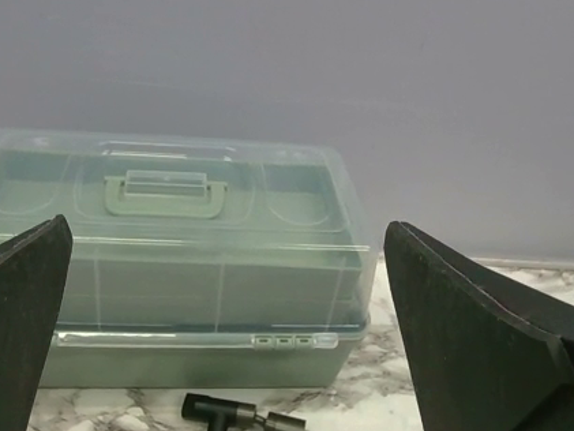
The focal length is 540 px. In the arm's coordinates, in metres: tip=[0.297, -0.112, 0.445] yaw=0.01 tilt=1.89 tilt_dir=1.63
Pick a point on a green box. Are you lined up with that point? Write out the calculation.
Green box: at (152, 283)
Where the gripper would land if it went straight down: below the image
Offset right in the image ≈ -0.051 m
Offset up in the image ≈ 0.239 m
Image right, in the arm's axes = (cos(yaw), sin(yaw)) = (cos(0.01), sin(0.01)) = (1.000, 0.010)
Image up, in the arm's axes = (-sin(yaw), cos(yaw)) = (-0.010, 1.000)
Move = offset right × image right + offset up × image up = -0.051 × (1.000, 0.010) + 0.239 × (-0.010, 1.000) = (-0.053, 0.238) m
Target = tip + move = (0.297, -0.112) + (-0.053, 0.238) = (0.244, 0.126) m
Length of the move = √((-0.053)² + 0.238²) = 0.244 m
Lined up (within 0.02 m)? 0.244 ≥ 0.02, so no
